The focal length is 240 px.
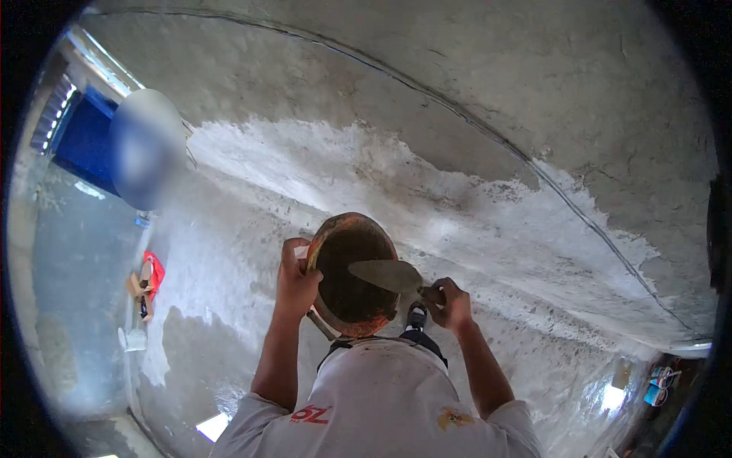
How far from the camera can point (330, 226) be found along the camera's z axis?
0.483 m

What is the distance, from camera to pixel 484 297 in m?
1.293

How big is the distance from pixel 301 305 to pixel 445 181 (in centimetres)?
40.3

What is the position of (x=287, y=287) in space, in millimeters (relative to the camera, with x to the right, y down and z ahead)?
(-134, 92, 378)

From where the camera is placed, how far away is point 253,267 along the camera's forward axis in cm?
154.4

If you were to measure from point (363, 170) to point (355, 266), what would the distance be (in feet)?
0.952

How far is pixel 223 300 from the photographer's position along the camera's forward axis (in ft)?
4.858

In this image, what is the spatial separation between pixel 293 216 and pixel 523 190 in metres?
1.467

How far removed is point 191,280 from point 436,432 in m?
2.000

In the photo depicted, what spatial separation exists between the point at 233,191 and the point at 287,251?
1.629 m

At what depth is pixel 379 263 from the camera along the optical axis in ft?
1.661

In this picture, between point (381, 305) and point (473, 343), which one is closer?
point (473, 343)

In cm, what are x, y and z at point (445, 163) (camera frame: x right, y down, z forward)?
(16.1, -14.2, 44.6)

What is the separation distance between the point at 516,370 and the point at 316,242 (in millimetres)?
1600

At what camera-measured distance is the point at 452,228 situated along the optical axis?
0.761 m

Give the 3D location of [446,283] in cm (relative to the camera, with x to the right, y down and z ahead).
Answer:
(18.4, 11.4, 50.7)

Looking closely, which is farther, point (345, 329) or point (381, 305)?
point (381, 305)

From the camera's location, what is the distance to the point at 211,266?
5.058 ft

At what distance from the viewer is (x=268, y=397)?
0.341 m

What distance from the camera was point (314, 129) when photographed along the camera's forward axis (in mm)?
542
